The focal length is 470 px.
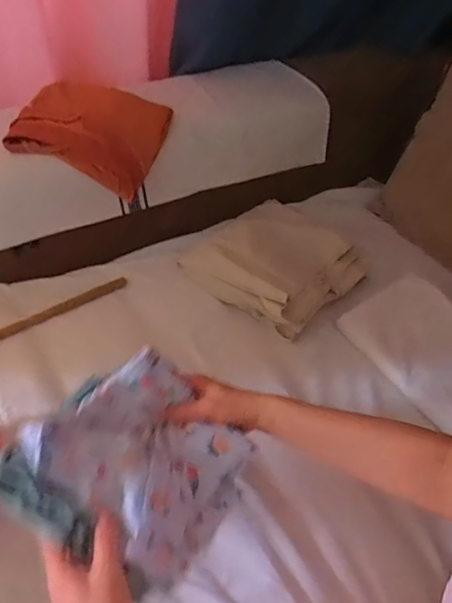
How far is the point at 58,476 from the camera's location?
1.472 feet

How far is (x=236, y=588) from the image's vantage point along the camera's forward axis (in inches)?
21.68

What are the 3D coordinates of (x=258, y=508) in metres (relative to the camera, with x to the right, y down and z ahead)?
(0.043, 0.269, 0.609)

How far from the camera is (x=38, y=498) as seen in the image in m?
0.432

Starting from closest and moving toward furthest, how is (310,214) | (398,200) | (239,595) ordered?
(239,595) → (310,214) → (398,200)

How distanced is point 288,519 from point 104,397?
29.8 centimetres

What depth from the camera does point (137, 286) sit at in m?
0.823

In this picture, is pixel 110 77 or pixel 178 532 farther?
pixel 110 77

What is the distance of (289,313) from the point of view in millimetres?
775

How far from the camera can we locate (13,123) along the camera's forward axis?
0.753 metres

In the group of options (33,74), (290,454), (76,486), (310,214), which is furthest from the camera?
(310,214)

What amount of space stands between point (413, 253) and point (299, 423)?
0.602m

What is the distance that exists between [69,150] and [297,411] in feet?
1.755

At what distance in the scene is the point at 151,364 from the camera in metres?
0.558

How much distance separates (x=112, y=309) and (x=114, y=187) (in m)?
0.207

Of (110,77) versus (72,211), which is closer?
(72,211)

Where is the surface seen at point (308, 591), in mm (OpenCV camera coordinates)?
(100, 352, 566)

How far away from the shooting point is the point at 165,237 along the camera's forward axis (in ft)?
2.874

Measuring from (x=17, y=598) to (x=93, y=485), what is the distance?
187 mm

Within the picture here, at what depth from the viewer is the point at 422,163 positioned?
42.77 inches

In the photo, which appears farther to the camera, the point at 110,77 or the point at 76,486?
the point at 110,77

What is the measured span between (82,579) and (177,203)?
62.3 cm

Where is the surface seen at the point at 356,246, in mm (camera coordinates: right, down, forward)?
(267, -112, 948)
